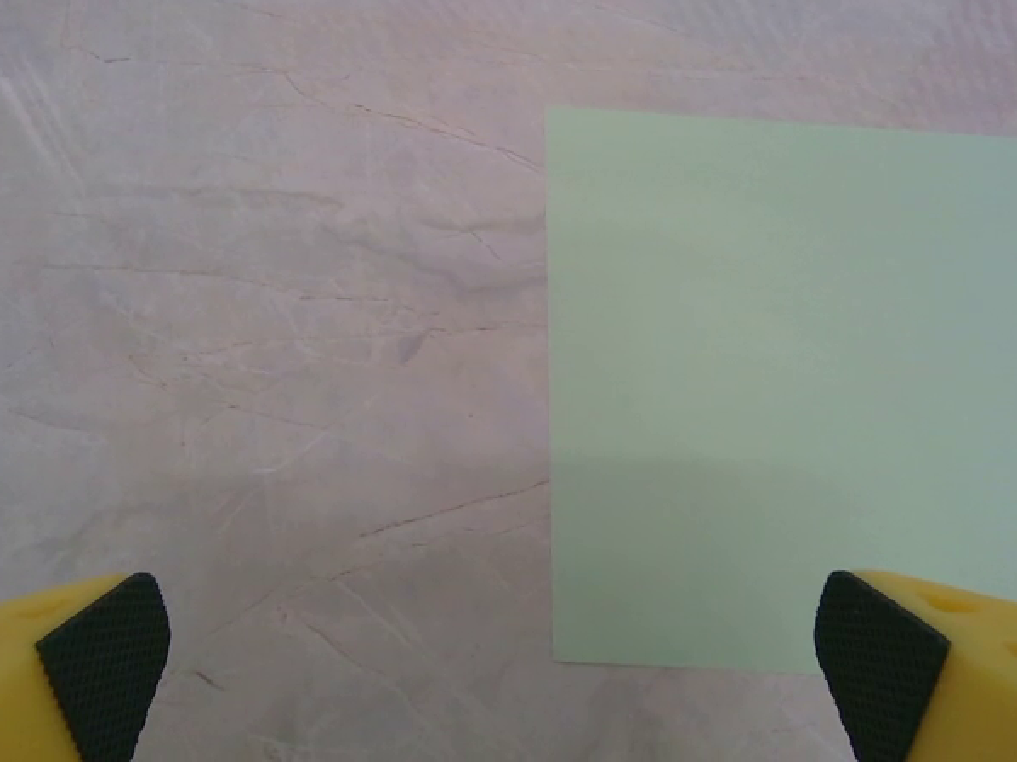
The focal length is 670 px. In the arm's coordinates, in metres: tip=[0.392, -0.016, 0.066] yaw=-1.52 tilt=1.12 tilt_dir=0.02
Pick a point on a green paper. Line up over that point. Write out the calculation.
Green paper: at (793, 318)
Spot straight below the gripper: (472, 686)
Error right in the image ≈ 0.091 m
Error up in the image ≈ 0.096 m
Image right, in the arm's axes = (cos(yaw), sin(yaw)) = (cos(-1.52), sin(-1.52)) = (0.051, -0.999)
Image up, in the arm's axes = (-sin(yaw), cos(yaw)) = (0.999, 0.051)
Move = error right * image right + error up * image up = 0.091 * (0.051, -0.999) + 0.096 * (0.999, 0.051) = (0.101, -0.086) m
Goal = tip + move = (0.392, -0.016) + (0.101, -0.086) = (0.493, -0.102) m
Distance to move = sqrt(0.101^2 + (-0.086)^2) = 0.133 m
Lined up to begin with (within 0.02 m)? 0.133 >= 0.02, so no
